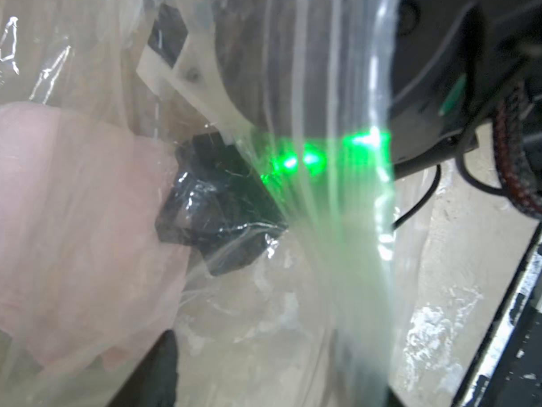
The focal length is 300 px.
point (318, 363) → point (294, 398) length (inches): 1.2
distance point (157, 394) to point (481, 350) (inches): 10.1
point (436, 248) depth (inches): 9.9
